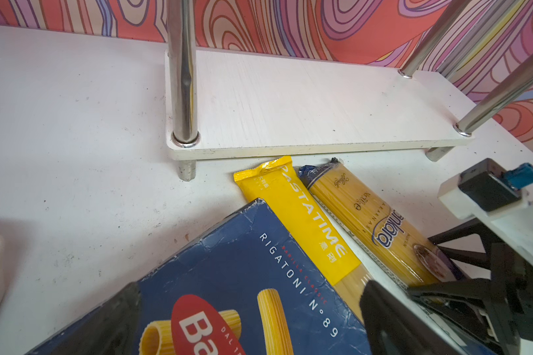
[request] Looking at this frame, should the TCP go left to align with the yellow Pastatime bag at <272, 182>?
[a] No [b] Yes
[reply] [a]
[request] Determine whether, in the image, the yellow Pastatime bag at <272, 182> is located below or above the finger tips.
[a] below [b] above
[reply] [b]
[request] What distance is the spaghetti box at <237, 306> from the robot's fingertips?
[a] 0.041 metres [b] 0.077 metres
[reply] [b]
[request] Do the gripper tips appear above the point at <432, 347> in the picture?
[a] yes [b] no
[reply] [a]
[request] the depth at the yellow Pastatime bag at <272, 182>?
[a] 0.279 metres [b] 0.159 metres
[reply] [a]
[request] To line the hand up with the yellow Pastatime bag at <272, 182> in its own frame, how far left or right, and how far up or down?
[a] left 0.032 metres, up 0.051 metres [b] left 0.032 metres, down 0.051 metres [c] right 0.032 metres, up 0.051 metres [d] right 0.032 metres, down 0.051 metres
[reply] [d]
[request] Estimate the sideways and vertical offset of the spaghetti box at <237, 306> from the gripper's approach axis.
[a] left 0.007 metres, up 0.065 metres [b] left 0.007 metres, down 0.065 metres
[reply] [b]
